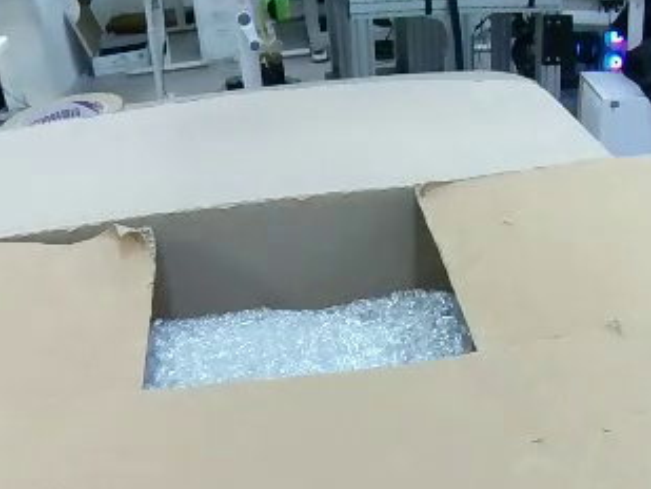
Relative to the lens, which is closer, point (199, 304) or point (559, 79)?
point (199, 304)

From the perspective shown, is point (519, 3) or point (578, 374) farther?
point (519, 3)

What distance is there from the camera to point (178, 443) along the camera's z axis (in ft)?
0.647

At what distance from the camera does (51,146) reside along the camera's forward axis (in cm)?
39.9

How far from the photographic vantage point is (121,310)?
0.876 ft

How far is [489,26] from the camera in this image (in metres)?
2.269

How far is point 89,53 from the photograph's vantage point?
13.310ft

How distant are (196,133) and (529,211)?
18.1 cm

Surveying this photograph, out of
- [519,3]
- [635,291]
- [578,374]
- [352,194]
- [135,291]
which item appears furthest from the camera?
[519,3]

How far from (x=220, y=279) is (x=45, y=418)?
5.95 inches

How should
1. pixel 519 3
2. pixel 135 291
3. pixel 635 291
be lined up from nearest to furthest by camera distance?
pixel 635 291 → pixel 135 291 → pixel 519 3

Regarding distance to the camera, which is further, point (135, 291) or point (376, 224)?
point (376, 224)

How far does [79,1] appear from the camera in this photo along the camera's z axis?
3847 mm

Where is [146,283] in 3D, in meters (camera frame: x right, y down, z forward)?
(-0.068, 0.014, 0.283)

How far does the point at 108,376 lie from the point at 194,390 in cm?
3.6

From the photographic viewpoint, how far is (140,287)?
0.281 m

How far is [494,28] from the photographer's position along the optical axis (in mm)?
2275

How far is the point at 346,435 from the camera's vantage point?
0.649 ft

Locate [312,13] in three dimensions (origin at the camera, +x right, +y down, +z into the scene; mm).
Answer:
(-56, -1302, 4166)

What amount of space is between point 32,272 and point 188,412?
12.1 centimetres

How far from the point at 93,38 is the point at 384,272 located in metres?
4.114

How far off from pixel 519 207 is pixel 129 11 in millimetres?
4428

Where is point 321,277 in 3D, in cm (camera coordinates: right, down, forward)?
(-0.2, 1.5, 35.7)
